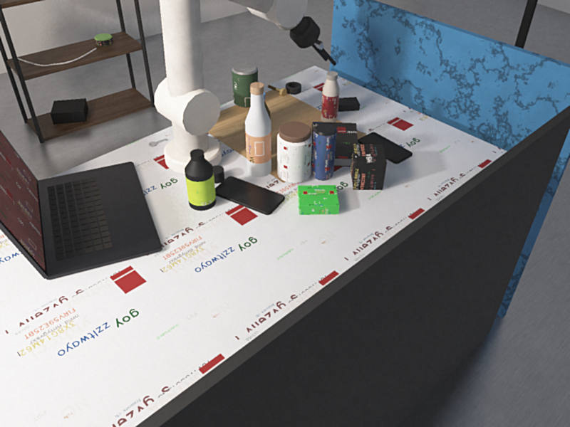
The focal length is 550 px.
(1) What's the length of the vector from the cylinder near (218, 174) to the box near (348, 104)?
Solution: The Euclidean distance from the cylinder near (218, 174) to the box near (348, 104) measures 1.6 feet.
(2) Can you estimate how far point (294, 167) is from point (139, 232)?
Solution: Measured point to point, point (139, 232) and point (294, 167) are 1.3 feet apart.
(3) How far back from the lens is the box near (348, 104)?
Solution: Relative to the camera, the box near (348, 104) sits at a depth of 5.2 feet.
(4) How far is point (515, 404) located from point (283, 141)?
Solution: In the real scene, point (515, 404) and point (283, 141) are separated by 3.4 feet, point to point.
